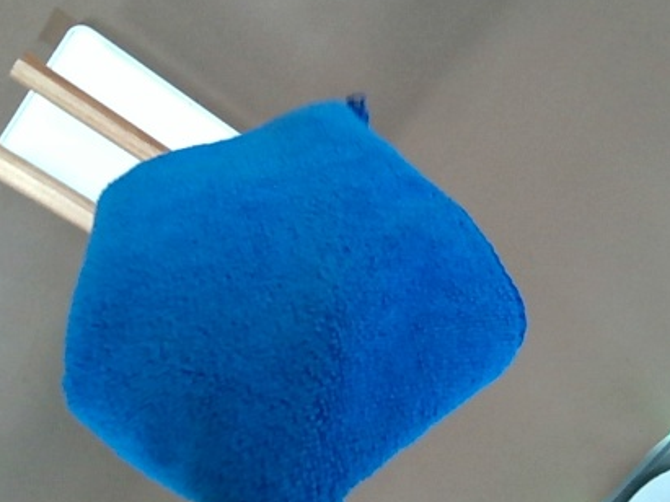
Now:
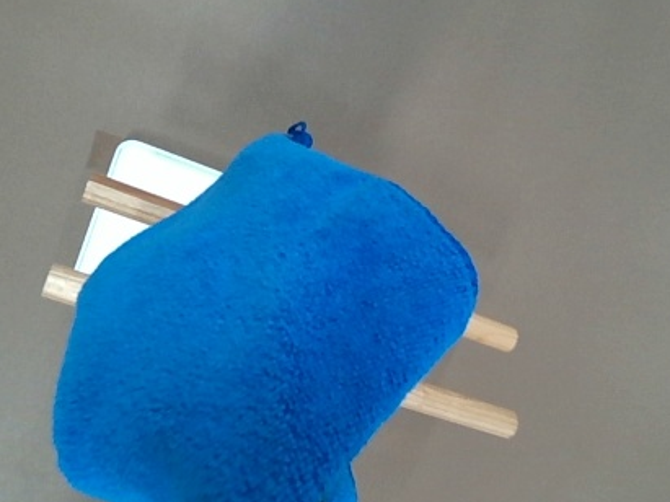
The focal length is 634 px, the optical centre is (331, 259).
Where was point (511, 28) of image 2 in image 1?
[469, 21]
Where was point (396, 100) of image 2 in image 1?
[344, 57]
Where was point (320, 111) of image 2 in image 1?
[270, 48]
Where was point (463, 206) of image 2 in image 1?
hidden
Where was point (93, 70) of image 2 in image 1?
out of view
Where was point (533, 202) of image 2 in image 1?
[445, 186]
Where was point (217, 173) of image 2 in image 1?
[159, 79]
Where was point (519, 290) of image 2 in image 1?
hidden
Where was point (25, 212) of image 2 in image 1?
out of view
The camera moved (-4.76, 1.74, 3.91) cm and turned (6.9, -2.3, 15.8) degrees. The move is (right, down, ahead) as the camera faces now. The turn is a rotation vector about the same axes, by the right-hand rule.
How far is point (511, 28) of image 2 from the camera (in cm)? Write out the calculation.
Same point in image 1: (469, 21)
Lens distortion: small
With the camera's turn undone = (469, 21) rotated by (-6.9, 2.3, -15.8) degrees = (432, 72)
Parallax in x = 432 - 511 = -79 px
Pixels from centre = 432 - 331 = 101 px
Depth = (focal length × move right - pixels from centre × move ahead) / parallax = (634 × (-4.76) - 101 × 3.91) / (-79) = (-3017.84 - 394.91) / (-79) = -3412.75 / (-79) = 43.2 cm
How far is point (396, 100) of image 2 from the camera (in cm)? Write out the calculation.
Same point in image 1: (344, 57)
Lens distortion: small
With the camera's turn undone = (344, 57) rotated by (-6.9, 2.3, -15.8) degrees = (325, 138)
Parallax in x = 325 - 396 = -71 px
Pixels from centre = 325 - 331 = -6 px
Depth = (focal length × move right - pixels from centre × move ahead) / parallax = (634 × (-4.76) - (-6) × 3.91) / (-71) = (-3017.84 - (-23.46)) / (-71) = -2994.38 / (-71) = 42.2 cm
